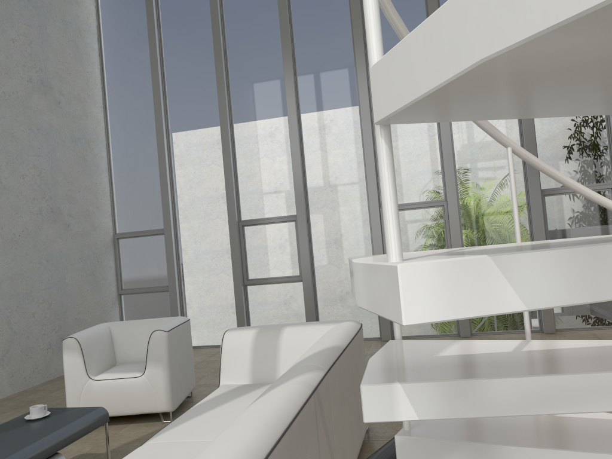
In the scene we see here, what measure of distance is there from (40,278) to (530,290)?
245 inches

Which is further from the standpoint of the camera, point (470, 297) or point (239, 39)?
point (239, 39)

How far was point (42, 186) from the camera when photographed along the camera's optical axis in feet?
19.8

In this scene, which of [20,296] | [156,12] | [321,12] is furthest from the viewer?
[156,12]

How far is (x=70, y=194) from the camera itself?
649cm

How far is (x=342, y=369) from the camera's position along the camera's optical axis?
260 cm

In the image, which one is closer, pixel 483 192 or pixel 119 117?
pixel 483 192

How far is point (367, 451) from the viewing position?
121 inches

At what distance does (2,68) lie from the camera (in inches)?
221

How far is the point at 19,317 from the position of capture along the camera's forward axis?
5.51 metres

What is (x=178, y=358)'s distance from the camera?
4.17 metres

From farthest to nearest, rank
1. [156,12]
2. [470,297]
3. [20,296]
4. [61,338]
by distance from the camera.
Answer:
[156,12]
[61,338]
[20,296]
[470,297]

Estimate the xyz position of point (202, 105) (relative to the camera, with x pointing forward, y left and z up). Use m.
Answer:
(7.05, 1.38, 1.65)

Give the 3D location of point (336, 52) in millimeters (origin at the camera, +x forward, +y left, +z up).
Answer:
(6650, -386, 2216)

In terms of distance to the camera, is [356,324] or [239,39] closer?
[356,324]

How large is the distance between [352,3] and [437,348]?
20.4ft

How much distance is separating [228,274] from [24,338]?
2452mm

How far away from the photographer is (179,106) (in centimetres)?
713

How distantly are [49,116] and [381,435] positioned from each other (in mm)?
5261

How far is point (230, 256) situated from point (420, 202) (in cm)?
252

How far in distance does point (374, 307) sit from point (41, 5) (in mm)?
7098

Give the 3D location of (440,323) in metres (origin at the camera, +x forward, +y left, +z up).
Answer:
(6.33, -1.61, -1.12)

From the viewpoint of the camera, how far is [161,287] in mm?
7156
